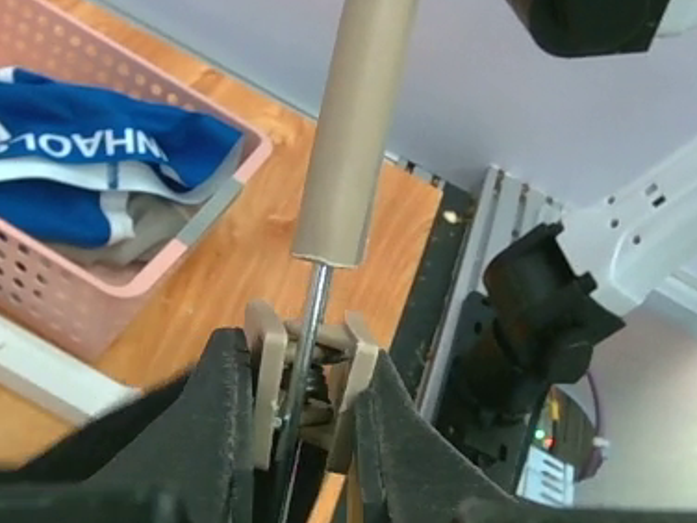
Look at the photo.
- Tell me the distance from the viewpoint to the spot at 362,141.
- It's roughly 125 millimetres from the lens.
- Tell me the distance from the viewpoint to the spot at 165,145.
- It's roughly 551 millimetres from the lens.
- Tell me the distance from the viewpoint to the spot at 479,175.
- It's roughly 878 millimetres from the lens.
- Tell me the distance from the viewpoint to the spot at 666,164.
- It's roughly 497 millimetres from the lens.
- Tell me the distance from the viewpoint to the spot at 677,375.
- It's roughly 751 millimetres from the lens.
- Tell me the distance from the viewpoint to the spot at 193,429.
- It's roughly 98 millimetres from the lens.
